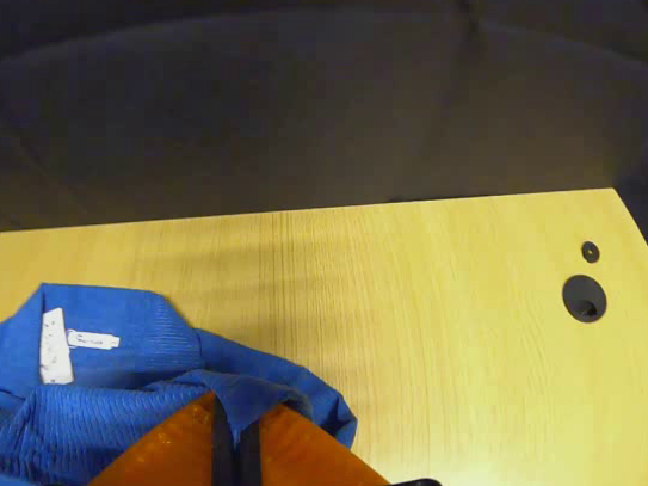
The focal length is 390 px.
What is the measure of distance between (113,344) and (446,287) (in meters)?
0.29

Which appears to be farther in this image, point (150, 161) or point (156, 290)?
point (156, 290)

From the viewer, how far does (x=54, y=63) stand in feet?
0.57

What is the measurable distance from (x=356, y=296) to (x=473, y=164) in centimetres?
17.1

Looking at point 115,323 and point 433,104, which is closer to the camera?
point 433,104

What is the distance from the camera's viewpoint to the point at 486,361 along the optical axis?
283mm

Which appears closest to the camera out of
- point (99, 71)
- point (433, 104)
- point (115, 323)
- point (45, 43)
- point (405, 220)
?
point (45, 43)

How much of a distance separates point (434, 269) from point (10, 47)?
15.26 inches

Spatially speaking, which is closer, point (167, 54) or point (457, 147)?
point (167, 54)

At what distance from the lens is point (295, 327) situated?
0.31 metres

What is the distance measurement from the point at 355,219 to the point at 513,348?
8.14 inches

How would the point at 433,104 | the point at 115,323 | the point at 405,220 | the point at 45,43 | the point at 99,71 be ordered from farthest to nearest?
the point at 405,220
the point at 115,323
the point at 433,104
the point at 99,71
the point at 45,43

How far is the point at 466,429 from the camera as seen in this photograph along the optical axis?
0.811 feet

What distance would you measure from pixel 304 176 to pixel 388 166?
74mm

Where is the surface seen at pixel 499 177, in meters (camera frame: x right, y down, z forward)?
(0.180, -0.070, 0.351)

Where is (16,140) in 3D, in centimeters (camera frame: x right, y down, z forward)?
(-24.8, -9.9, 23.0)

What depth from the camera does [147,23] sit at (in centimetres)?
16.4

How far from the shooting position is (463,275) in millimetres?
337

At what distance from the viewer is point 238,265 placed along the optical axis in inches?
13.67

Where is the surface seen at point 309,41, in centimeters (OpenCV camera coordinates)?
(-0.1, -13.1, 19.5)

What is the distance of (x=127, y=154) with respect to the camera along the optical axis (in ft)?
0.90

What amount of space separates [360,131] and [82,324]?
0.30m

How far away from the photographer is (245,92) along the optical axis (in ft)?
0.75
